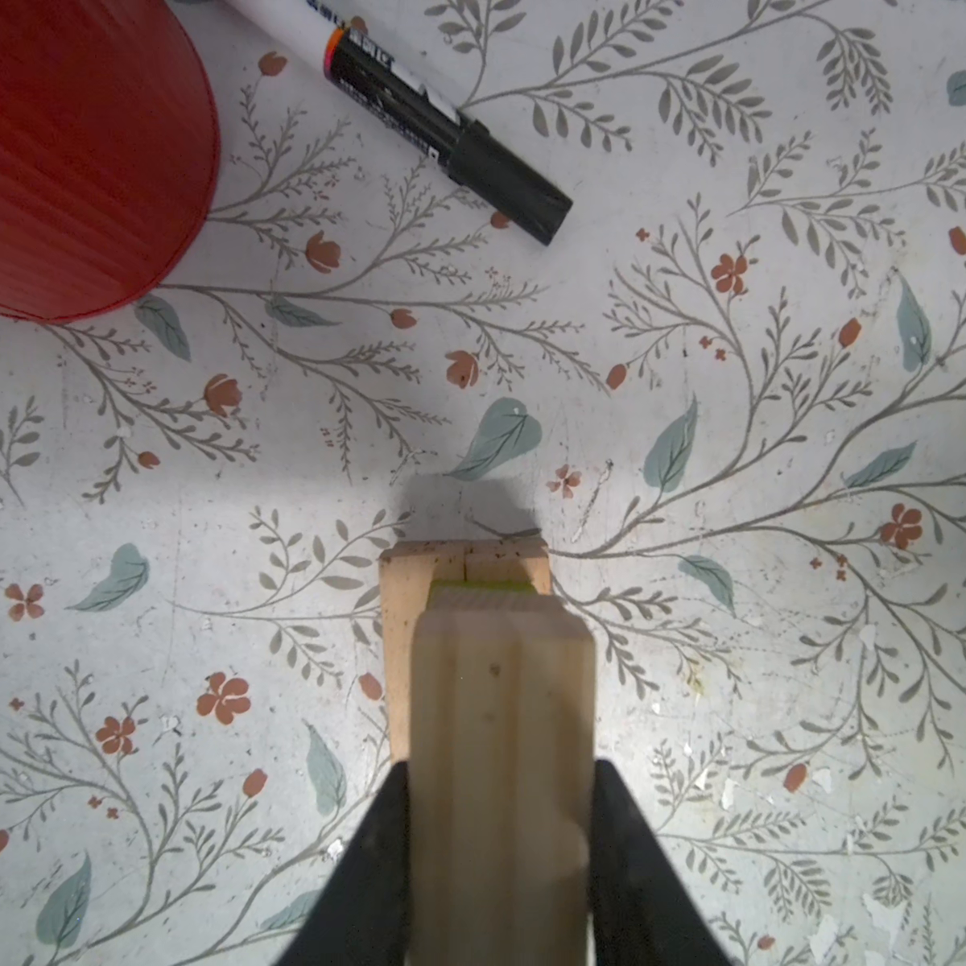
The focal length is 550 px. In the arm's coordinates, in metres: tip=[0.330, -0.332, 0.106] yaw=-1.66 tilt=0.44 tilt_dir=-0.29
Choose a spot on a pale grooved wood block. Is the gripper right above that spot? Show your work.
Pale grooved wood block: at (502, 682)
Spot straight below the gripper: (497, 797)
Offset right in the picture ~ 0.000 m
Offset up in the picture ~ 0.022 m
Picture right, in the arm's axes = (cos(yaw), sin(yaw)) = (cos(-1.66), sin(-1.66)) = (-0.089, -0.996)
Picture up, in the arm's axes = (-sin(yaw), cos(yaw)) = (0.996, -0.089)
Move = offset right * picture right + offset up * picture up = 0.000 * (-0.089, -0.996) + 0.022 * (0.996, -0.089) = (0.022, -0.002) m
Target = tip + move = (0.330, -0.332) + (0.022, -0.002) = (0.352, -0.334) m
Distance to move = sqrt(0.022**2 + (-0.002)**2) = 0.022 m
Lined up (within 0.02 m)? 0.022 >= 0.02, so no
